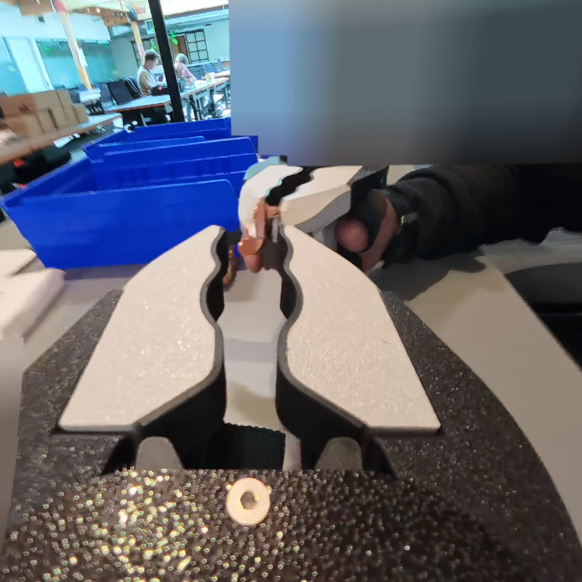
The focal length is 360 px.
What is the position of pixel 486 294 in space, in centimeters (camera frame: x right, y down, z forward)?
(17.1, 0.1, 33.6)

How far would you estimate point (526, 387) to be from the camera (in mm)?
255

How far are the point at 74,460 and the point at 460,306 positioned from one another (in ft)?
1.057

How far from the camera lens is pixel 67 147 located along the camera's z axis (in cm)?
231.9

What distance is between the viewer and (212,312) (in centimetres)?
10.1

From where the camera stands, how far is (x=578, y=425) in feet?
0.763

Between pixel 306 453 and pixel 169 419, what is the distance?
163 millimetres

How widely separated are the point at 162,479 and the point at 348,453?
29 millimetres

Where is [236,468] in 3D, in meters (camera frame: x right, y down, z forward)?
(-0.033, 0.103, 0.216)

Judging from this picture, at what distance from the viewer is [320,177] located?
203mm

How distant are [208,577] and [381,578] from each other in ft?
0.068

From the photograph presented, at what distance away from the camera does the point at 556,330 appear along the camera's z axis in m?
0.428

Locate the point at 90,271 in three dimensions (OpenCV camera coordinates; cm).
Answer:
(-25.7, -2.5, 42.8)

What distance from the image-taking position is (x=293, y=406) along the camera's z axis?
0.243 feet

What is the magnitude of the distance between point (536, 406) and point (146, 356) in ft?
0.834

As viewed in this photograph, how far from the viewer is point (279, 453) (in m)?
0.223

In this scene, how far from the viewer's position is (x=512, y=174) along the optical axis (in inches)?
14.39
